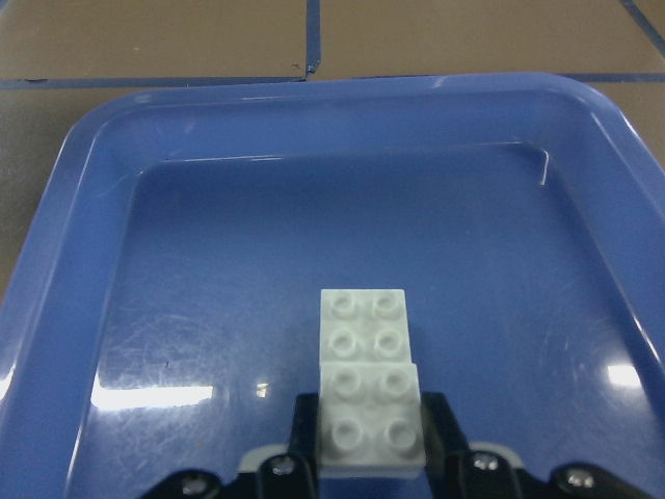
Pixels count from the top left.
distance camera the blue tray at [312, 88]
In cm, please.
Close to 24.7 cm.
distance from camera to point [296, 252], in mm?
Roughly 221 mm from the viewpoint.
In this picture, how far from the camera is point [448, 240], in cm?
Its depth is about 22.5 cm.
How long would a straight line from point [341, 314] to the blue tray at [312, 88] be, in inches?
5.1 in
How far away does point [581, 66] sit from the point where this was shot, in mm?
Approximately 316 mm.
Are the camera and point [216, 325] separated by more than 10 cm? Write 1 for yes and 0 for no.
1
